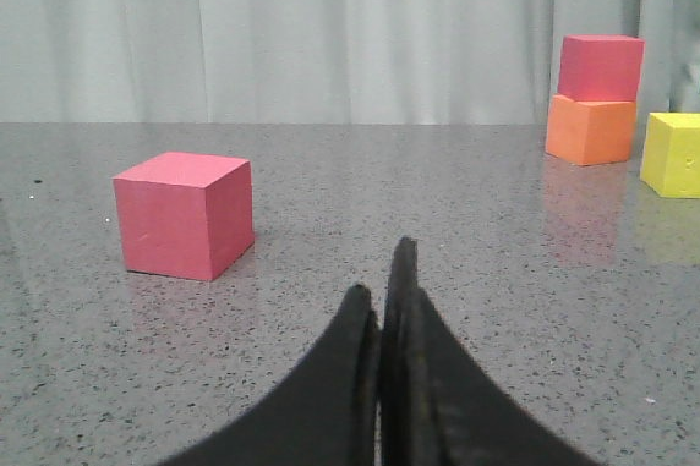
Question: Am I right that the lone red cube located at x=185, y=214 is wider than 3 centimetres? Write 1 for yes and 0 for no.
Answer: 1

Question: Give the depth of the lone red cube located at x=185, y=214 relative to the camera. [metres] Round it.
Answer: 0.35 metres

